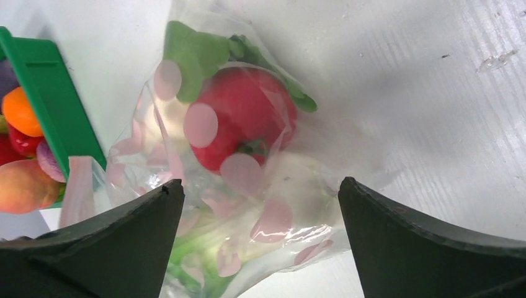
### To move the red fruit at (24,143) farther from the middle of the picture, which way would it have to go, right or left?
left

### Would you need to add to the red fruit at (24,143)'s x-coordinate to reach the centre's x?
yes

